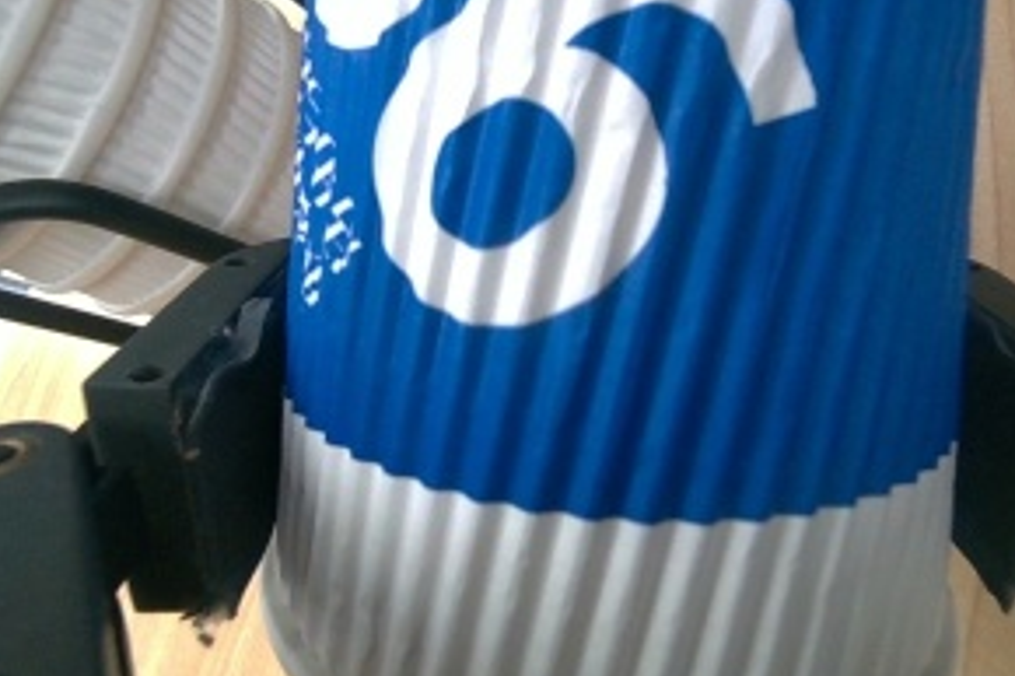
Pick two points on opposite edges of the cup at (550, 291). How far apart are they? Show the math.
Real size ≈ 5.1 cm
Opposite edges: (293, 278), (960, 313)
Apparent size = √((960 − 293)² + (313 − 278)²) = 668 px
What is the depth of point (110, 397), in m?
0.064
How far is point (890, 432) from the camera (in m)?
0.053
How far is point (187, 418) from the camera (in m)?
0.064
